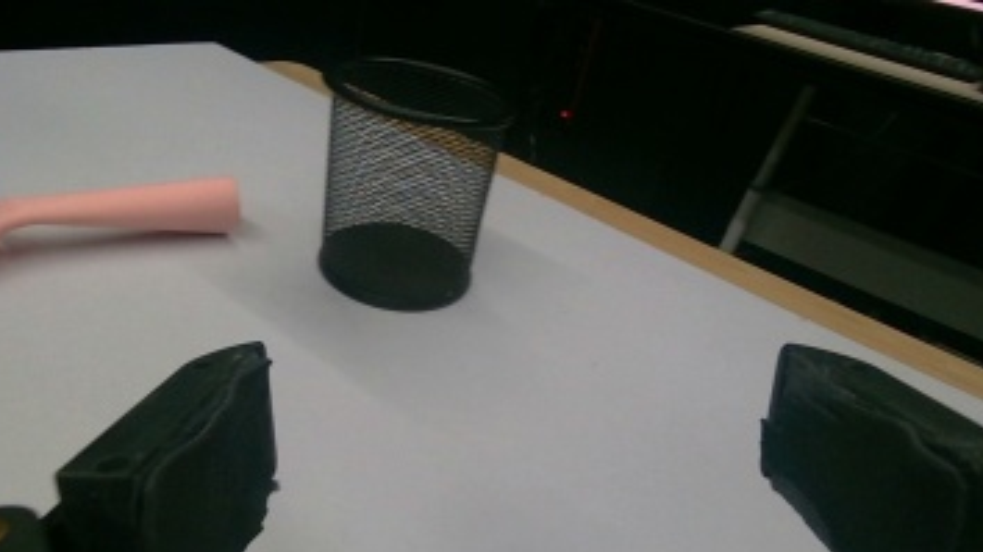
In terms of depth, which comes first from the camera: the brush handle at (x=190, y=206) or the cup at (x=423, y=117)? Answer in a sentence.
Between the brush handle at (x=190, y=206) and the cup at (x=423, y=117), the one that comes first in depth is the cup.

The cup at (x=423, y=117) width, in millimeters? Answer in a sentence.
To grasp the cup at (x=423, y=117), the gripper must open about 75 mm.

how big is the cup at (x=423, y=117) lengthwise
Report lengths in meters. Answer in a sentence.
Taking its longest dimension, the cup at (x=423, y=117) measures about 0.124 m.

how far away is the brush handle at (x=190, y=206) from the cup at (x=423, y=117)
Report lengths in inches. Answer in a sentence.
The cup at (x=423, y=117) and the brush handle at (x=190, y=206) sit about 5.4 in from each other.

